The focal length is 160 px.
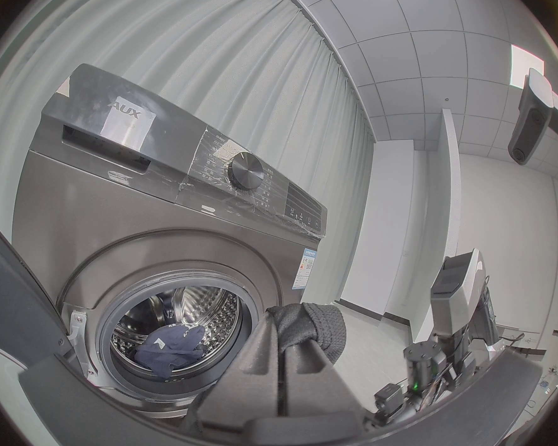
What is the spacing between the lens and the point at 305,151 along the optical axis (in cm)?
116.4

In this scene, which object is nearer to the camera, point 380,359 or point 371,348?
point 380,359

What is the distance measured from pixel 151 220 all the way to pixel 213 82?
0.886 metres

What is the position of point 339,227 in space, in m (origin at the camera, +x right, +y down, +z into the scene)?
(0.650, 0.051, 1.705)

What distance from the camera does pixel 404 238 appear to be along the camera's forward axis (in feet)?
6.153

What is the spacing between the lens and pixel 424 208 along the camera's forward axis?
1.949m

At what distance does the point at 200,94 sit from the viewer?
61.7 cm

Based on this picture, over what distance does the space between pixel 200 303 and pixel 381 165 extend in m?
2.874

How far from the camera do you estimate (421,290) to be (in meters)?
1.743

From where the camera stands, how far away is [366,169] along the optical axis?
2174mm

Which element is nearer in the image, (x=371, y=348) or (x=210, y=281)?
(x=210, y=281)

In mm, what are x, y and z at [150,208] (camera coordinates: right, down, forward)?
(-161, -18, 171)

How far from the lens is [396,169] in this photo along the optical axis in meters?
2.139

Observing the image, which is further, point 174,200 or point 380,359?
point 380,359

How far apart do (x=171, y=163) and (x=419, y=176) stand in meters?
3.109

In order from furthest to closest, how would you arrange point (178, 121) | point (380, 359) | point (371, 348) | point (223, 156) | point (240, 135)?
point (371, 348)
point (380, 359)
point (240, 135)
point (223, 156)
point (178, 121)

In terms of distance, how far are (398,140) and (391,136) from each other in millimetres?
154

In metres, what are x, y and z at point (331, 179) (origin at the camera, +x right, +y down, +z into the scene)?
(0.484, -0.409, 1.457)

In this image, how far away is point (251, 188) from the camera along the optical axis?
9.90 inches

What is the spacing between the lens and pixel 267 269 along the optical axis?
1.122ft

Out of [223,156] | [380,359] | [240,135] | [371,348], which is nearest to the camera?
[223,156]

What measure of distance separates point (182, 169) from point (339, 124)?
70.00 inches

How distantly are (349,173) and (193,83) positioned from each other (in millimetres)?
1664
